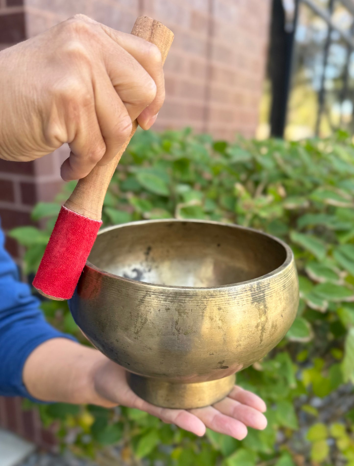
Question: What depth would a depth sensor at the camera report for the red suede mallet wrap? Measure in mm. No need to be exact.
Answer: about 442 mm

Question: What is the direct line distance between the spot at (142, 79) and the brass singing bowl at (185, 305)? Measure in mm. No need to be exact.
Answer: about 150 mm

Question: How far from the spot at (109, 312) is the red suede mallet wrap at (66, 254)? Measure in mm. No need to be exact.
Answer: about 50 mm

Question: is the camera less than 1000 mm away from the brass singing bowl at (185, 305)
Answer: yes

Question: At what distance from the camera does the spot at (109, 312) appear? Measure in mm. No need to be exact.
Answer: about 437 mm

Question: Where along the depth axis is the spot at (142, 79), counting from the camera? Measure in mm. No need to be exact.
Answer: about 406 mm

